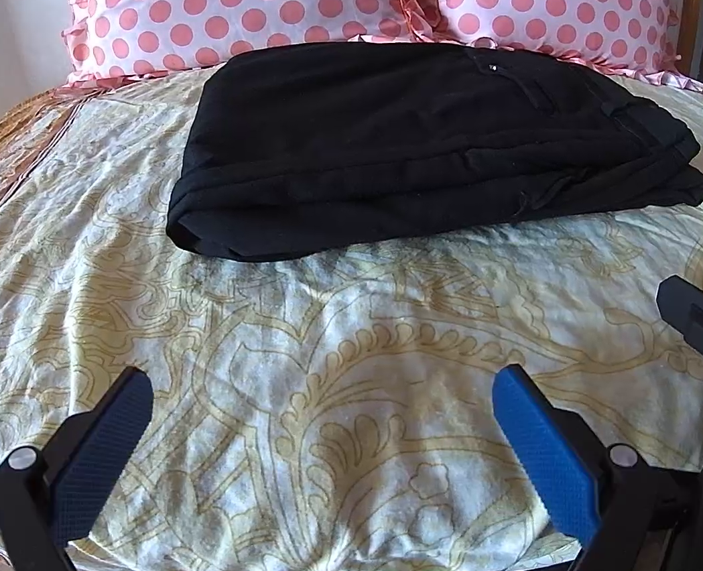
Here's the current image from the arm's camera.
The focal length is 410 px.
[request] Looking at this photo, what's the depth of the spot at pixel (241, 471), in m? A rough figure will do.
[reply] Approx. 0.11 m
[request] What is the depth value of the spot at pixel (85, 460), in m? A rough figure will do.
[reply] Approx. 0.07 m
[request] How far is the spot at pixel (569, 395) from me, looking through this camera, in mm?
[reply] Approx. 120 mm
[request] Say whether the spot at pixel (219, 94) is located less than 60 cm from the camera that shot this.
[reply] Yes
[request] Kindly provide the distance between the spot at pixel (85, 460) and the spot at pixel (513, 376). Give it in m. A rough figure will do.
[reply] Approx. 0.10 m
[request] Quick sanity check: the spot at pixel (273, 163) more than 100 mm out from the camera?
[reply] Yes
